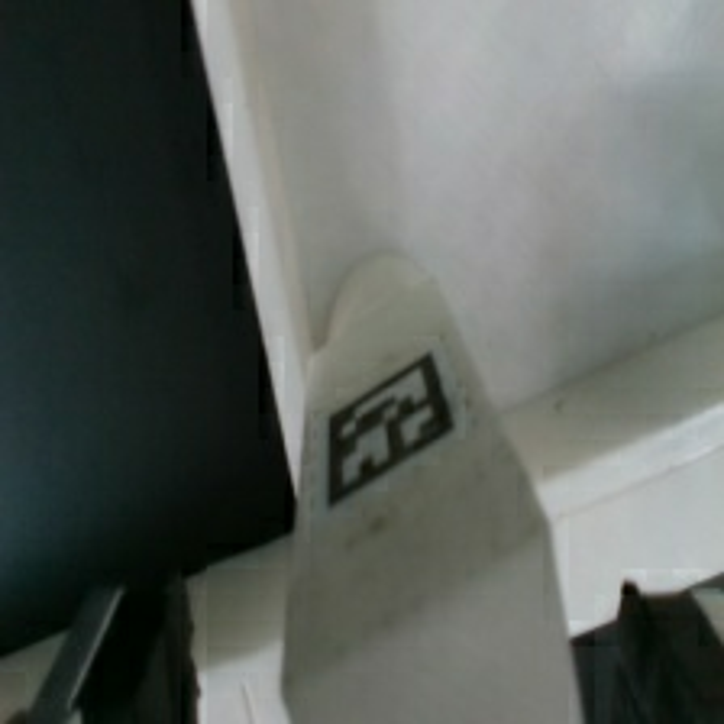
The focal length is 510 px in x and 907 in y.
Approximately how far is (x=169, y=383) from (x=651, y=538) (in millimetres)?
128

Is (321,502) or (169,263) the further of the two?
(169,263)

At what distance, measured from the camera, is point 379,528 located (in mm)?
67

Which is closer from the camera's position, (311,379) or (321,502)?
(321,502)

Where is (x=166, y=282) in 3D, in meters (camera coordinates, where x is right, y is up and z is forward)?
(-0.054, 0.011, 0.138)

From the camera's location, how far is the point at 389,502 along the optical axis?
0.07m

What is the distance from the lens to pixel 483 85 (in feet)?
0.43

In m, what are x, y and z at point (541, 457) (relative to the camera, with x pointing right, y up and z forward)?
(0.044, -0.014, 0.129)

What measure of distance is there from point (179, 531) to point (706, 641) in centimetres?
13.2

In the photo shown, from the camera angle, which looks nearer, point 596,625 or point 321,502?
point 321,502

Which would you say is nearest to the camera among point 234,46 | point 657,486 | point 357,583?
point 357,583

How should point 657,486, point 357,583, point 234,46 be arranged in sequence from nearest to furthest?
point 357,583
point 234,46
point 657,486

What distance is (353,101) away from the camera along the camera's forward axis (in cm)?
13.0

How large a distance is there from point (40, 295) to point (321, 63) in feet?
0.27

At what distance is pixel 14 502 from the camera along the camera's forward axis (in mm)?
149

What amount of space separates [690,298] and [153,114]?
0.15 m

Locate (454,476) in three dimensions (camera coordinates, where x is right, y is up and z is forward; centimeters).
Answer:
(1.2, -0.9, 6.8)

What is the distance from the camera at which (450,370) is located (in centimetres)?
8.7

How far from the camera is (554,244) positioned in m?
0.14

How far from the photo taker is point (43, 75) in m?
0.13

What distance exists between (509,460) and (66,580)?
144 millimetres

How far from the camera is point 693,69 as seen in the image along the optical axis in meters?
0.13
